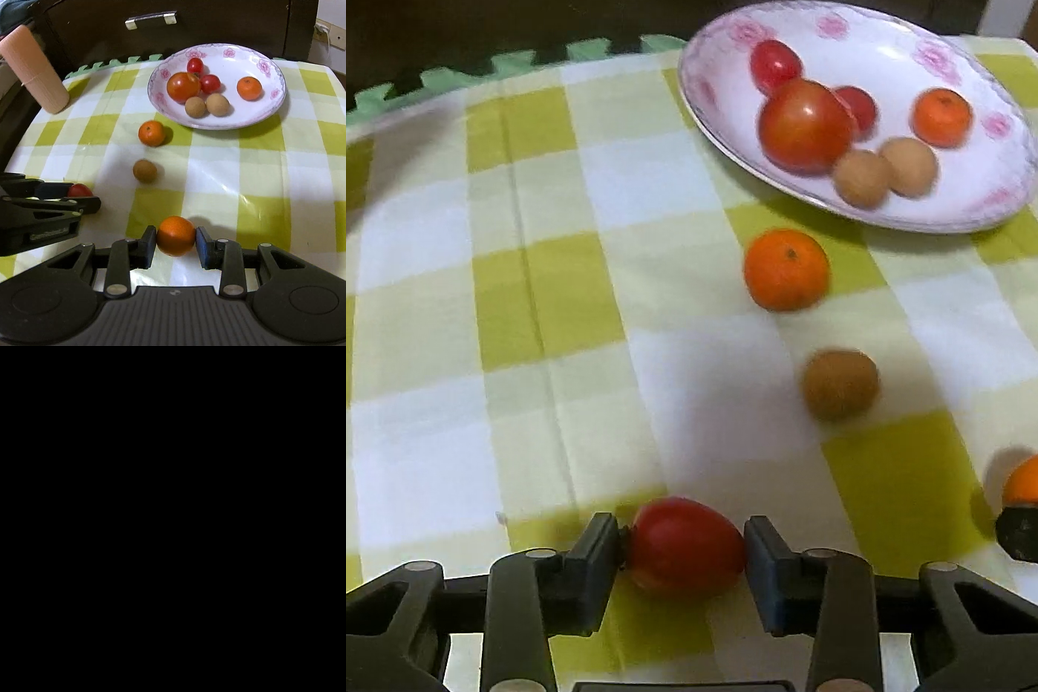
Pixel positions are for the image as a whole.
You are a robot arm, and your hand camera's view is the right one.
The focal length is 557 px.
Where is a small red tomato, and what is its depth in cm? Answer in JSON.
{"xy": [686, 548], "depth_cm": 14.1}
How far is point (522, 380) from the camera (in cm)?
19.9
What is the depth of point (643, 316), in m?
0.21
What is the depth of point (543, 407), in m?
0.20
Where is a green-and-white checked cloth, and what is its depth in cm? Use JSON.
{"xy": [537, 314], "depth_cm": 21.1}
